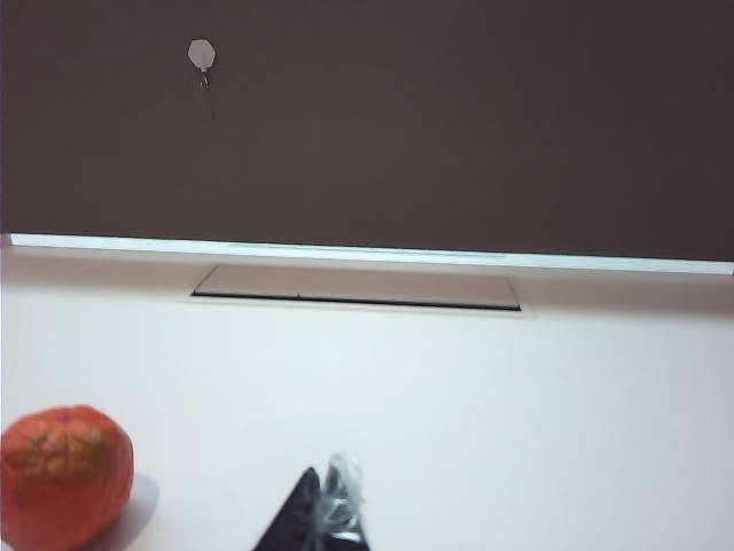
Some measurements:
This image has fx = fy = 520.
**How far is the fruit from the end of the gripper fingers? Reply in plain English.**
The separation between the fingertips and the fruit measures 0.229 metres.

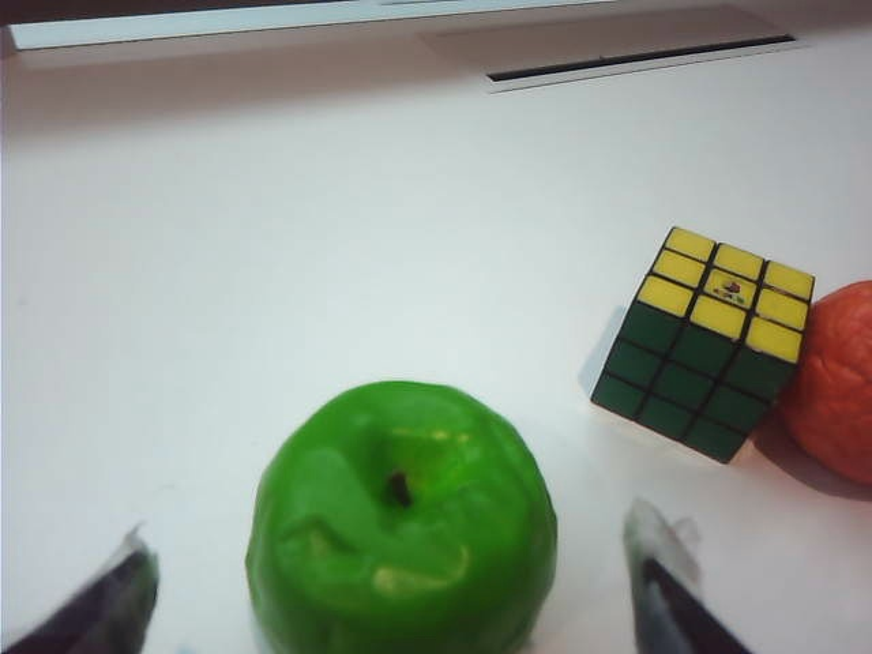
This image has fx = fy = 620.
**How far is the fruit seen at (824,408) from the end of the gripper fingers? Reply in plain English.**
The separation between the fingertips and the fruit seen at (824,408) measures 0.187 metres.

